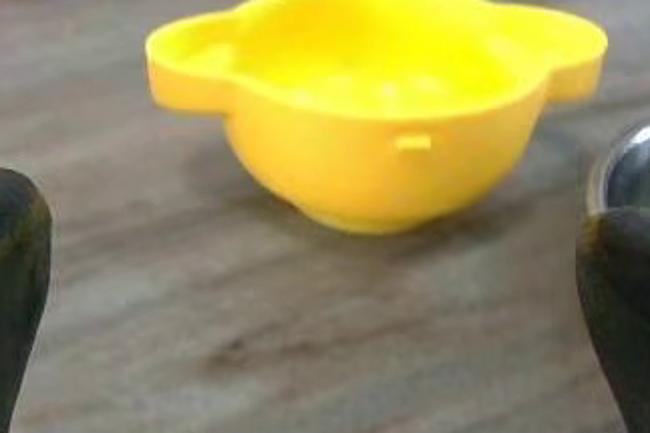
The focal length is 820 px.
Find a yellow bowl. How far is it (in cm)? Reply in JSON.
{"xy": [367, 57], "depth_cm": 30.0}
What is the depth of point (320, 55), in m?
0.30
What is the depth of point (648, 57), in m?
0.38
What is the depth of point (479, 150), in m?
0.23
